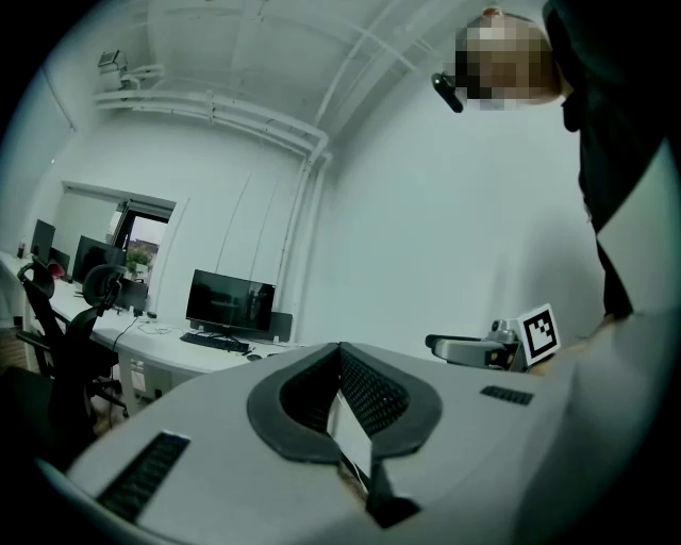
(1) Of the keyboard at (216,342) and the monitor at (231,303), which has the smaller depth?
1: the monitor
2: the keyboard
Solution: 2
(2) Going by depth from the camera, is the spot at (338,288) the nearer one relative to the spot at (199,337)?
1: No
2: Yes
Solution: 1
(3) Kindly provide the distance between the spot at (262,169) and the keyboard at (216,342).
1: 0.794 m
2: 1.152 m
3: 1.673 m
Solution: 3
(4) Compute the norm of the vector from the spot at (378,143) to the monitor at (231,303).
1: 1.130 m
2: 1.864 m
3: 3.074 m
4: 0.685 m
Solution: 2
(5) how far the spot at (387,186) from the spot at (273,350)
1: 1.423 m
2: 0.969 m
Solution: 1
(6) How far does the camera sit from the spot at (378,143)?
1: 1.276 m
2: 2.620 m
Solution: 1
